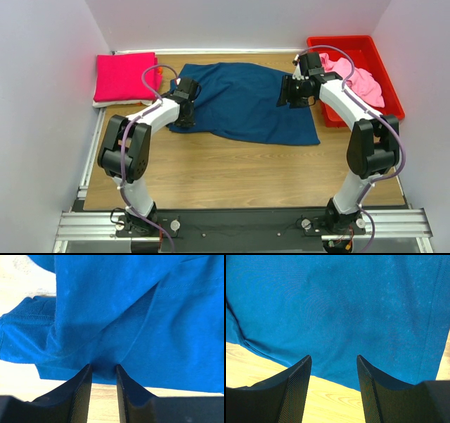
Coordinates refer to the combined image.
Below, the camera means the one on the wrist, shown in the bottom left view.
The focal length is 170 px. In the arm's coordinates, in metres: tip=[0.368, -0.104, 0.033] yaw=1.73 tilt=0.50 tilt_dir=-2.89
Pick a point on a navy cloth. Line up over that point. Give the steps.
Navy cloth: pixel (151, 319)
Where the gripper would land: (103, 368)
Error right in the image ≈ 0.041 m
Error up in the image ≈ 0.042 m
Image right, in the arm's axes = (cos(yaw), sin(yaw)) = (cos(1.73), sin(1.73)) = (-0.159, 0.987)
Image up, in the arm's axes = (-sin(yaw), cos(yaw)) = (-0.987, -0.159)
Move = error right × image right + error up × image up = 0.041 × (-0.159, 0.987) + 0.042 × (-0.987, -0.159) = (-0.048, 0.034) m
Goal = tip + move = (0.368, -0.104) + (-0.048, 0.034) = (0.320, -0.070) m
Length of the move = √((-0.048)² + 0.034²) = 0.059 m
Lined up before the move (within 0.02 m)? 0.059 ≥ 0.02, so no
